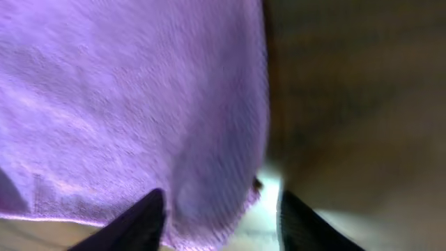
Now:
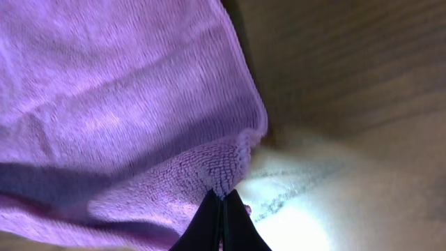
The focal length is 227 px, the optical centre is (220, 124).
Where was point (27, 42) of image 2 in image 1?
out of view
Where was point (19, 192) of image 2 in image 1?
out of view
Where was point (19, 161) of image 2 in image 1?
out of view
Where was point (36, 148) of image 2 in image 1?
out of view
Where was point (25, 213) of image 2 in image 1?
out of view
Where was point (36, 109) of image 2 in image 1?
out of view
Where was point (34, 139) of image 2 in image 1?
out of view
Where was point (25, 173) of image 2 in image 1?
out of view
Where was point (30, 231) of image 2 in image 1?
out of view
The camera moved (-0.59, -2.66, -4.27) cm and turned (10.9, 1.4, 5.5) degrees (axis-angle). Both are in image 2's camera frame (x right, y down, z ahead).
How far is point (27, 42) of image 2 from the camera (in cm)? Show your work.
Same point in image 1: out of view, so can't triangulate
Estimated depth ≈ 14.8 cm
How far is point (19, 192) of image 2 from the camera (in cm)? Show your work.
Same point in image 1: out of view, so can't triangulate
Estimated depth ≈ 17.8 cm
